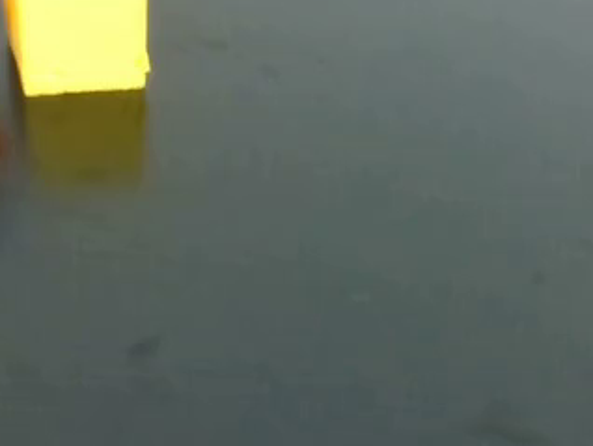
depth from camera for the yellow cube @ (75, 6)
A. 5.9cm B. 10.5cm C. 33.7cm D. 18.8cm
C.
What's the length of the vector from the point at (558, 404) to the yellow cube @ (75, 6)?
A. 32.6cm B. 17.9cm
B.
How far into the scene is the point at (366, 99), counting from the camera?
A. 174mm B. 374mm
B.
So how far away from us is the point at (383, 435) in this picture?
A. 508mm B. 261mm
B.
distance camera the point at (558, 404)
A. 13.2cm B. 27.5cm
B.
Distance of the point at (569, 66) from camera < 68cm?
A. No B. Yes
B.
